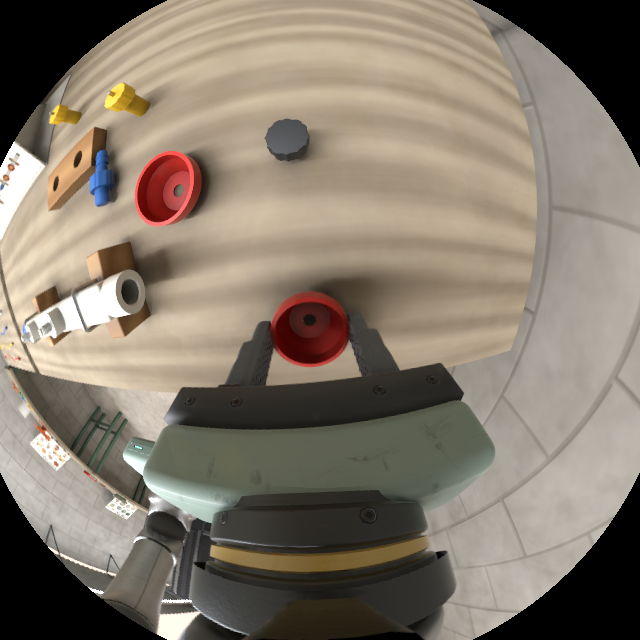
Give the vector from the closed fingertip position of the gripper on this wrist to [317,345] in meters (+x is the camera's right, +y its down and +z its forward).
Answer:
(0.006, 0.016, 0.015)

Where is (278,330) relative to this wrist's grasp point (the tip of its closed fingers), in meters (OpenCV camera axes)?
(-0.025, 0.002, 0.001)

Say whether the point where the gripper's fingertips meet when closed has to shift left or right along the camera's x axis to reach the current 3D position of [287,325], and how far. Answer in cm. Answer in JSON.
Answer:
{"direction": "left", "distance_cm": 1.9}

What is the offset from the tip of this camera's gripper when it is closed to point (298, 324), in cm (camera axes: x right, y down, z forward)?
(-1.0, -0.2, 1.3)

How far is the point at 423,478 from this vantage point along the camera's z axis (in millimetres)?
38

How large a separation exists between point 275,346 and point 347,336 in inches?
2.11

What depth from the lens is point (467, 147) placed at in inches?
4.62

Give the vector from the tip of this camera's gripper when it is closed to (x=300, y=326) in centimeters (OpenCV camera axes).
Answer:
(-0.9, 0.0, 1.4)

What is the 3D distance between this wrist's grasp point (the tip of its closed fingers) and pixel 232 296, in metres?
0.073

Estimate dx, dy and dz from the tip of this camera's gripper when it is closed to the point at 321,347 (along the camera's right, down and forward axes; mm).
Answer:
(9, 17, 13)

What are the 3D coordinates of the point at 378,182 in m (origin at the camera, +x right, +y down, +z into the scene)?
(0.045, -0.106, 0.138)

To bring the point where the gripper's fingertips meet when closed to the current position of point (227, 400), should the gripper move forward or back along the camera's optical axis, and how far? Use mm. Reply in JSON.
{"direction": "back", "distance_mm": 94}

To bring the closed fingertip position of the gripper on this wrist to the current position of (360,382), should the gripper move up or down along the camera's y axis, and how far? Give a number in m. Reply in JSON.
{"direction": "down", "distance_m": 0.017}

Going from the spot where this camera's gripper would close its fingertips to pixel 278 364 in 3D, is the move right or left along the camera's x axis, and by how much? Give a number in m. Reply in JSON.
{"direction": "left", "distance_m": 0.033}

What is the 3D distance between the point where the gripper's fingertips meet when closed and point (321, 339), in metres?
0.021

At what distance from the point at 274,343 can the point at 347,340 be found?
0.177ft

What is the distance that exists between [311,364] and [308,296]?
0.055 meters

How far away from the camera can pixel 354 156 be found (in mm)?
128

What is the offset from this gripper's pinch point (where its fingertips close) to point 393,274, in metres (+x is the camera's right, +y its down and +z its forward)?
(0.070, -0.045, 0.008)

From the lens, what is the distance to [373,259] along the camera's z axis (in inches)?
6.52
